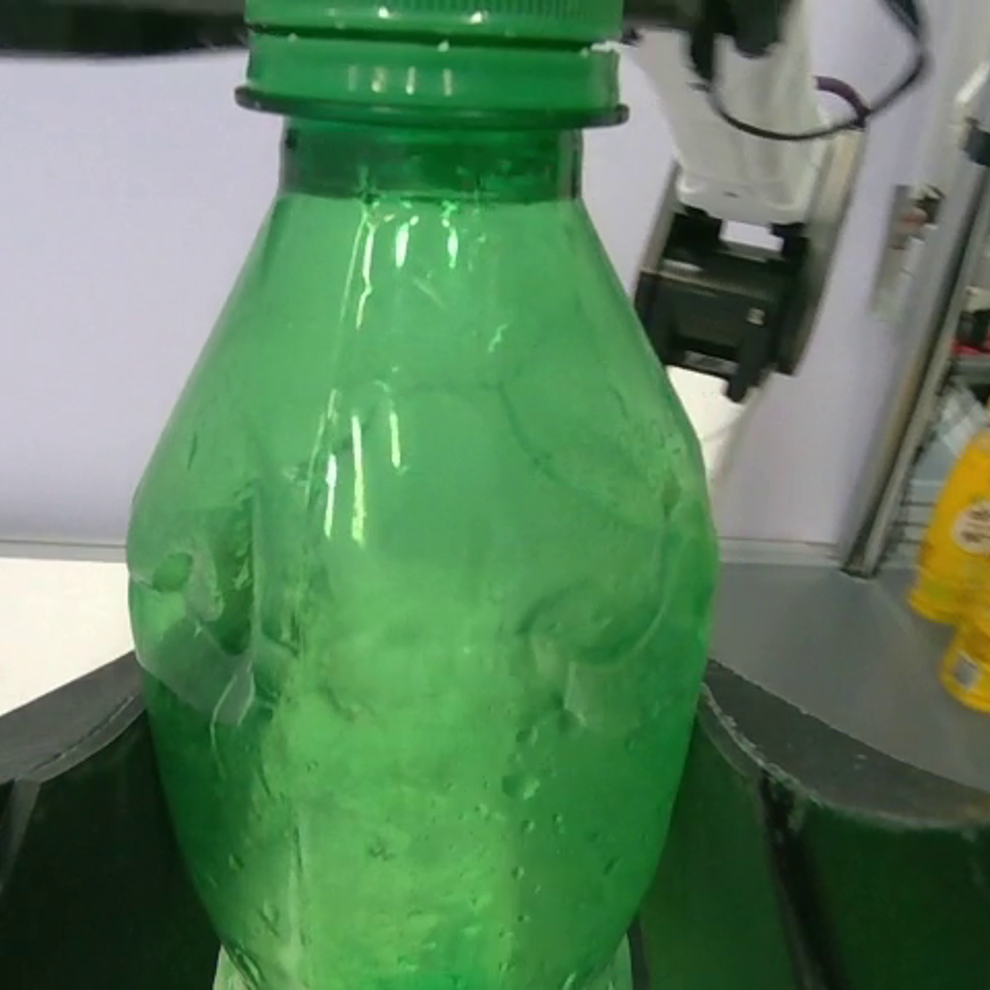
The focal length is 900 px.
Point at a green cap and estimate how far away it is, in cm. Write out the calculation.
Location: (496, 62)
Edges: (250, 62), (615, 62)
Size in the image = 615 - 250 = 365 px
Actual size ~ 3.0 cm
Depth = focal length * actual size / size in the image = 900 * 3.0 / 365 = 7.4 cm
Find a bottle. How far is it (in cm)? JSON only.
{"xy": [421, 541], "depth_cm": 7.2}
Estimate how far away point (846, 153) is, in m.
0.44
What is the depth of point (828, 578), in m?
0.86
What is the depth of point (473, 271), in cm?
7.2
